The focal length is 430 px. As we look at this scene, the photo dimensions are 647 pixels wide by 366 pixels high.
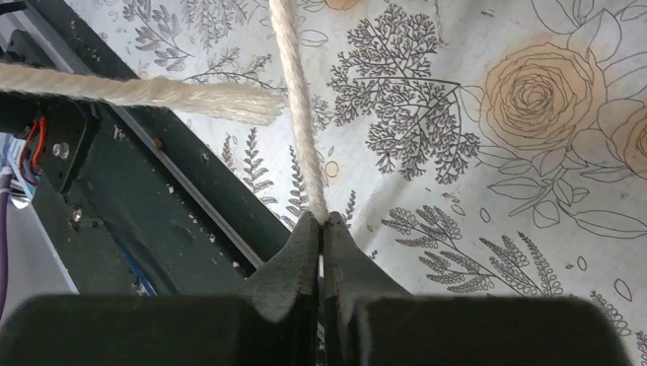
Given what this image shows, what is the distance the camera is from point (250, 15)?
23.8 cm

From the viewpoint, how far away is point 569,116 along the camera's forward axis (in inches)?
5.70

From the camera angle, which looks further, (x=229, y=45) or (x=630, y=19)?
(x=229, y=45)

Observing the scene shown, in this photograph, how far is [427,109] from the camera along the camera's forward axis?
0.573ft

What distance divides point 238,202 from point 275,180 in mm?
32

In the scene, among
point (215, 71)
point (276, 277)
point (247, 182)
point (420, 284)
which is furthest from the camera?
point (215, 71)

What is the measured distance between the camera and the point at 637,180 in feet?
0.437

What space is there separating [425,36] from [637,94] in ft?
0.260

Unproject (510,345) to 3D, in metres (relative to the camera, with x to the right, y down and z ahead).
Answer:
(0.014, 0.012, 0.031)

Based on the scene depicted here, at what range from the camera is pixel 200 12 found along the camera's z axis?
26.3cm

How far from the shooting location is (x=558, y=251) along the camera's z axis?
0.475ft

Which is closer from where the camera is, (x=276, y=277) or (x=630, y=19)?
(x=276, y=277)

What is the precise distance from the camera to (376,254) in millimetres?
184

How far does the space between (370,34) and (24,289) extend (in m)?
0.373

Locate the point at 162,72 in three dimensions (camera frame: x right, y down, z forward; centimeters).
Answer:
(-10.8, -7.4, 28.3)

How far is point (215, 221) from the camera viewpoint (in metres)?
0.249

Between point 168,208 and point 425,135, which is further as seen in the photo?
point 168,208

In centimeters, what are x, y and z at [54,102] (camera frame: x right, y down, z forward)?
(-22.4, -6.7, 35.0)

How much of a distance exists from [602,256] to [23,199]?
45.0 centimetres

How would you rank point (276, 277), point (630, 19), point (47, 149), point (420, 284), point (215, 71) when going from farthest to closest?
1. point (47, 149)
2. point (215, 71)
3. point (420, 284)
4. point (630, 19)
5. point (276, 277)

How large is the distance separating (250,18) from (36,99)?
233mm

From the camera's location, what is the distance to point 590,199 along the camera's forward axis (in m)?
0.140

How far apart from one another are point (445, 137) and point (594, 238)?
0.204ft
